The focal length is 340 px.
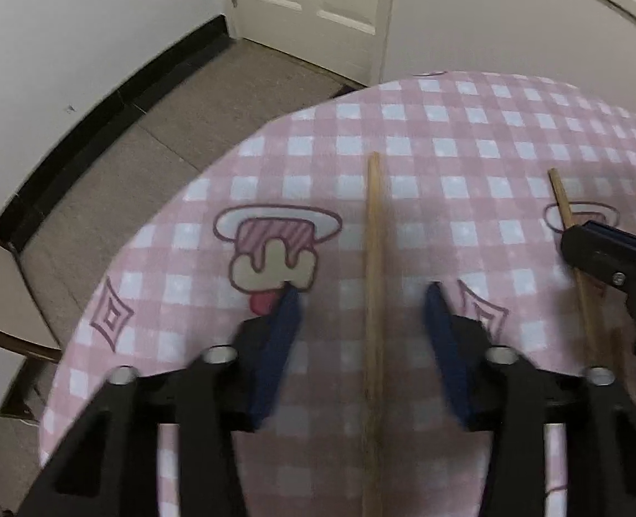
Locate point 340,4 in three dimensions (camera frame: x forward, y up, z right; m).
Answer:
(0.877, 0.806, 0.050)

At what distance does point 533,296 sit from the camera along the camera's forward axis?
0.123 metres

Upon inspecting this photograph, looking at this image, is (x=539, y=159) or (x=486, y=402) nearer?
(x=486, y=402)

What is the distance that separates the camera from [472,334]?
0.088 metres

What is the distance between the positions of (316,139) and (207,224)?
0.066 m

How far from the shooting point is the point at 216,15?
1.183 m

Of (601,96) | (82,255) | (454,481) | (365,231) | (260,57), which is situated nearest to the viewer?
(454,481)

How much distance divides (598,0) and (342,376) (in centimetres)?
38.8

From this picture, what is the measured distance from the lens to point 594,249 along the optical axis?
4.08 inches

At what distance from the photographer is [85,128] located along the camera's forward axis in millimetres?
1038

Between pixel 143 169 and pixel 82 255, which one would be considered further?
pixel 143 169

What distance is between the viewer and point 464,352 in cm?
8.2

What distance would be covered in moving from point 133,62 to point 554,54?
1.386 metres

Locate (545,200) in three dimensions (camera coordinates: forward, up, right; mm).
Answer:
(140, 25, 111)

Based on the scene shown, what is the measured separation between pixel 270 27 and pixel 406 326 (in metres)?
1.406

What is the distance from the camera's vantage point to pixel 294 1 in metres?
0.963

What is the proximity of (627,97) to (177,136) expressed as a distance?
4.003ft

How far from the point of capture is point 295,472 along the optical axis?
4.15 inches

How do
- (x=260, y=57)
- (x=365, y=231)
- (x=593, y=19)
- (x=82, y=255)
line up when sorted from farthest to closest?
1. (x=260, y=57)
2. (x=82, y=255)
3. (x=593, y=19)
4. (x=365, y=231)

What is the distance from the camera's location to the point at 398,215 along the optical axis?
141 mm

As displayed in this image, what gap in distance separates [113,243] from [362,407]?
1.056m

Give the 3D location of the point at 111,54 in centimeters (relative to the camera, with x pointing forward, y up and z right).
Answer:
(94.4, 70.8, -81.2)

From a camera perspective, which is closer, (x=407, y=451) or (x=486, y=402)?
(x=486, y=402)
